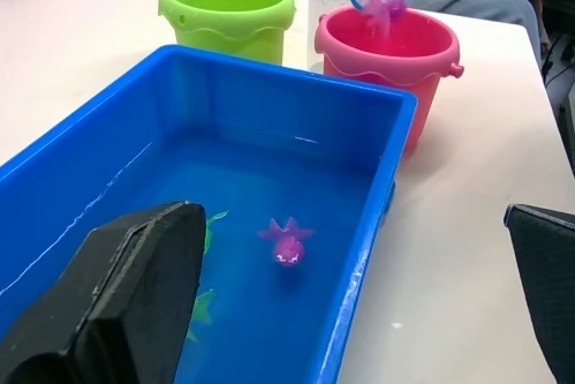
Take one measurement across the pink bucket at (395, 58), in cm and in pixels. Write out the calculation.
Actual size ≈ 10.9 cm
Opposite edges: (342, 8), (433, 94)
Apparent size = √((433 − 342)² + (94 − 8)²) = 125 px
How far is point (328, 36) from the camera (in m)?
0.351
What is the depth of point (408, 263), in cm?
31.7
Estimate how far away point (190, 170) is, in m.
0.350
